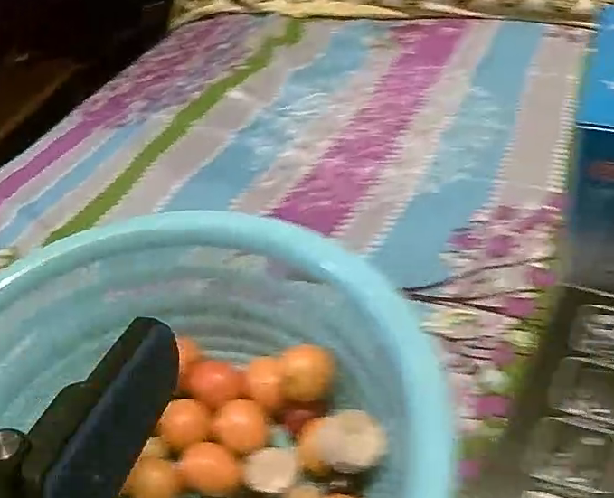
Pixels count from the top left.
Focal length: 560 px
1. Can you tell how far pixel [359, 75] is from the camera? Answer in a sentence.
Pixel [359, 75] has a depth from the camera of 683mm.
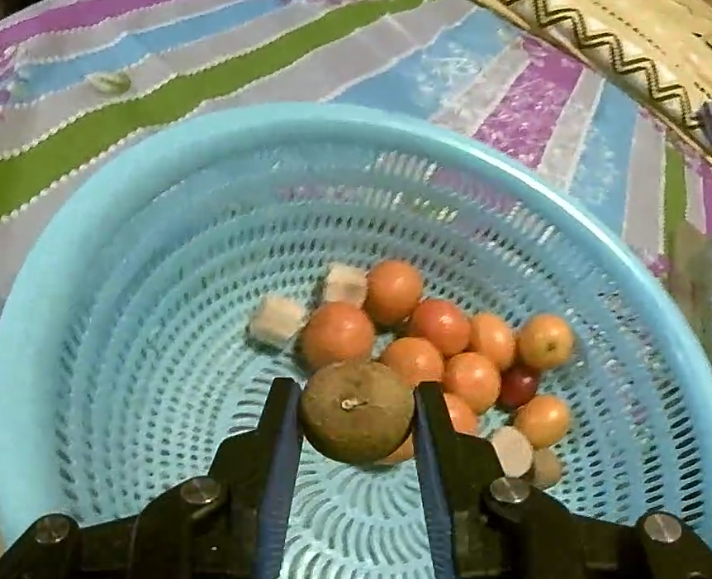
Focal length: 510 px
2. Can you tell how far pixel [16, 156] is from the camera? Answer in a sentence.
Pixel [16, 156] has a depth from the camera of 293mm.
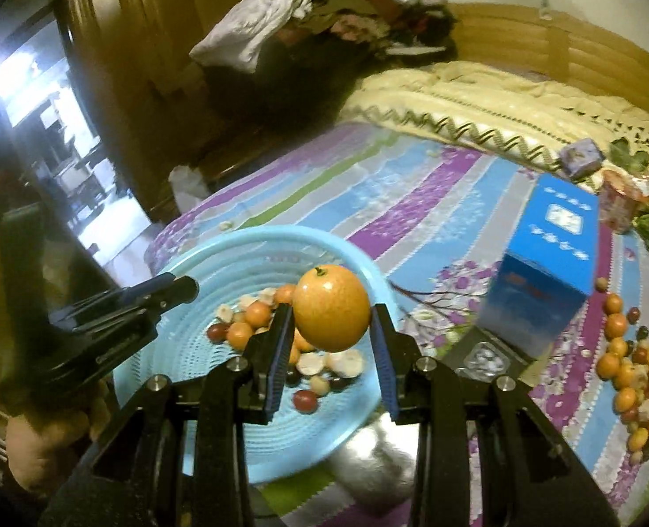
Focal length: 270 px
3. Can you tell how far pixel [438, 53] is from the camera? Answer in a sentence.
Pixel [438, 53] has a depth from the camera of 1122mm.
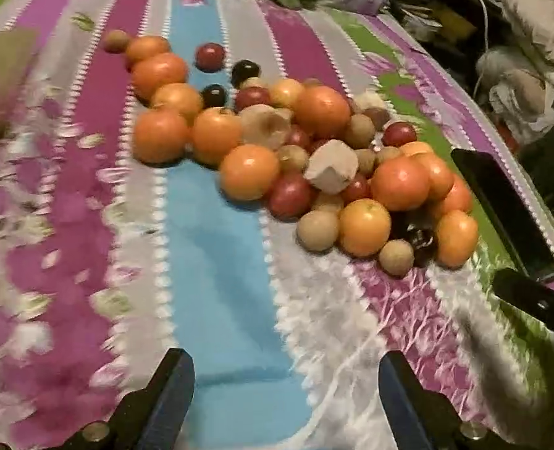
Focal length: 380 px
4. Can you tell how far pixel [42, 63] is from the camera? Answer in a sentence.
Pixel [42, 63] has a depth from the camera of 252mm.
